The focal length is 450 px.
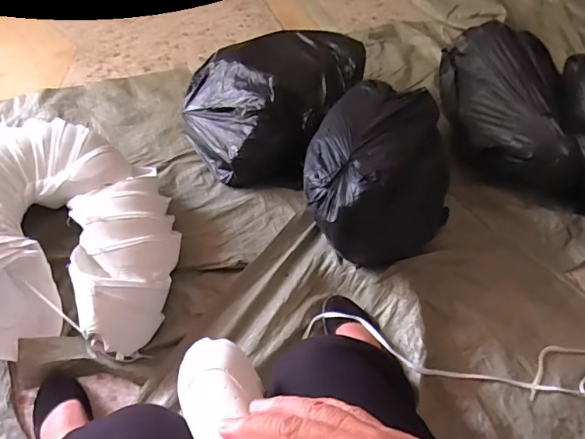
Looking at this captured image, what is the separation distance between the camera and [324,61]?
1.101m

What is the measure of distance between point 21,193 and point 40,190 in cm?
4.2

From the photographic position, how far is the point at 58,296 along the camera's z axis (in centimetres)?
85.1

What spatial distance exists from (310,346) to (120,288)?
0.490 m

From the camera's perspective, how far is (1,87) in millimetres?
1254

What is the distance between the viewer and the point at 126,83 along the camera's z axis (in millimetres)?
1303

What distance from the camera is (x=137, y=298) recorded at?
816 mm

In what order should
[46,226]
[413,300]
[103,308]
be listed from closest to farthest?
[103,308] → [413,300] → [46,226]

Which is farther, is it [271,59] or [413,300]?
[271,59]

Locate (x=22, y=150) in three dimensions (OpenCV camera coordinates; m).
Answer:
(-0.547, -0.140, 0.893)

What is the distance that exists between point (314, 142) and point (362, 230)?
22.0 centimetres

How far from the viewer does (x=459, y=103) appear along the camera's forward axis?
1.230 metres

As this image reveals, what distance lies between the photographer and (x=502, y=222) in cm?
109.7

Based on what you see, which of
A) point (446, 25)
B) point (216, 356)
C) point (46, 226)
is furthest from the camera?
point (446, 25)

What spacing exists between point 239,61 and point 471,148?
596mm

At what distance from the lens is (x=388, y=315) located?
0.906 m

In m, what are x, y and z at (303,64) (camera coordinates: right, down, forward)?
(0.026, -0.366, 1.076)

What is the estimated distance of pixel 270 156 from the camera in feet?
3.403

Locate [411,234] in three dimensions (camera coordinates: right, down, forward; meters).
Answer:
(0.239, 0.031, 0.929)

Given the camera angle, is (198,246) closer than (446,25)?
Yes

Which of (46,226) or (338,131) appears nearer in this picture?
(338,131)

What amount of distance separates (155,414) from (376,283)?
0.647 metres

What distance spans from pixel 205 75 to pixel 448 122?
64.2 cm
